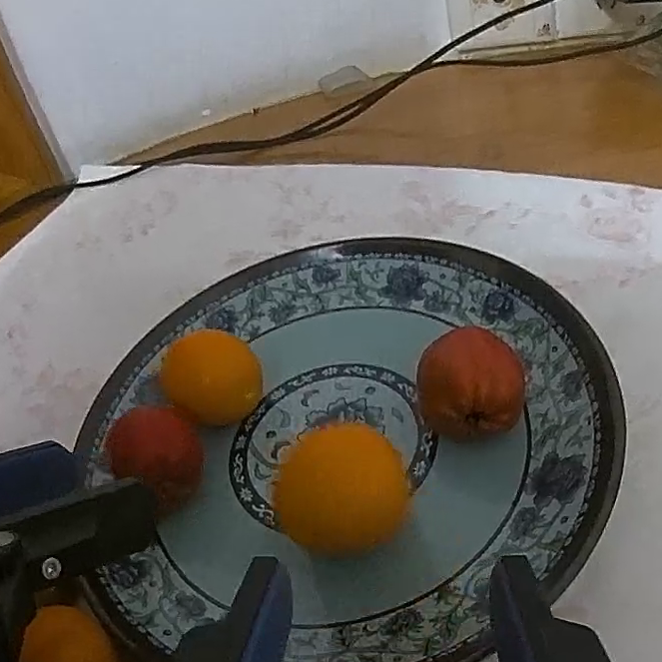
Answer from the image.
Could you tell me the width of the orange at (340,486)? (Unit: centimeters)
Approximately 3.6cm.
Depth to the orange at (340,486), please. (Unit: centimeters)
Approximately 14.7cm.
